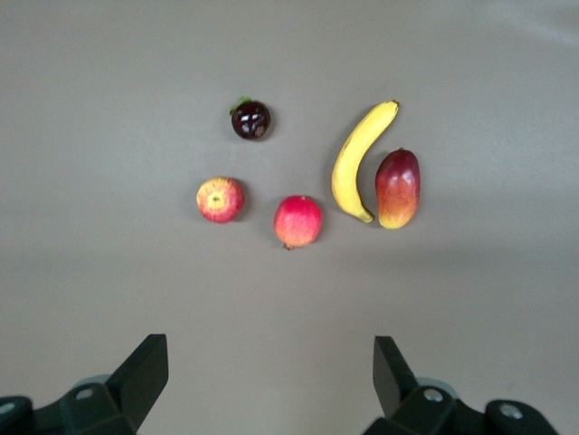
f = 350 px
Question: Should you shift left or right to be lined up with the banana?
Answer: Right

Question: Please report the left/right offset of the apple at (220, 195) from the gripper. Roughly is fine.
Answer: 10cm to the left

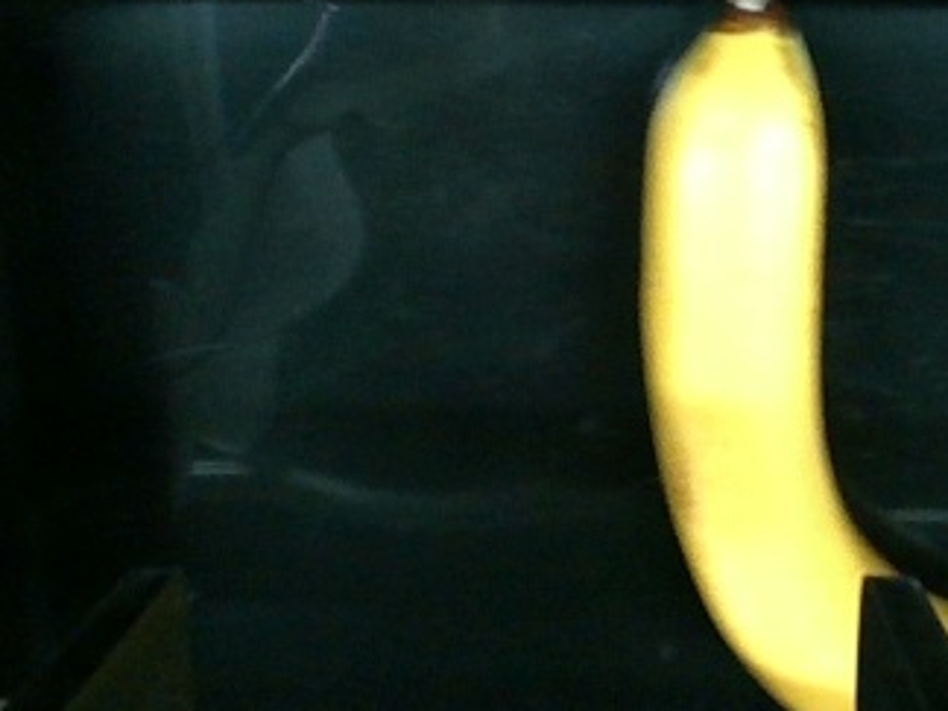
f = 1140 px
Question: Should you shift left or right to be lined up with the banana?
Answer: Right

